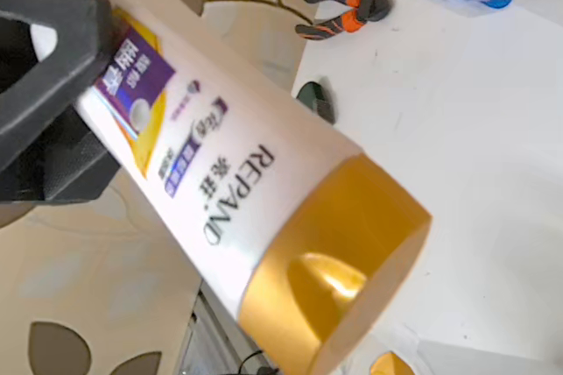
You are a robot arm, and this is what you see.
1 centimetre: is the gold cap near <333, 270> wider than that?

Yes

